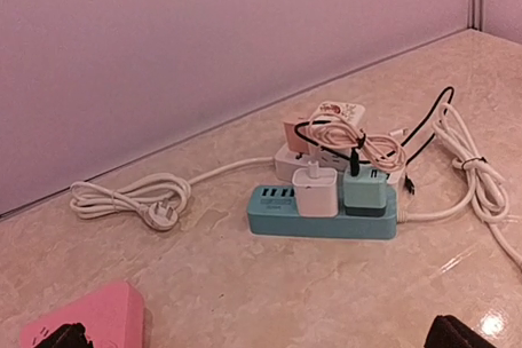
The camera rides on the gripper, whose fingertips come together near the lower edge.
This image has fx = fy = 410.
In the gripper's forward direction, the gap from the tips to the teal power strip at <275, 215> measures 0.280 m.
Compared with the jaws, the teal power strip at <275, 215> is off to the right.
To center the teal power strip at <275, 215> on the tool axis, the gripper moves 0.025 m right and 0.160 m down.
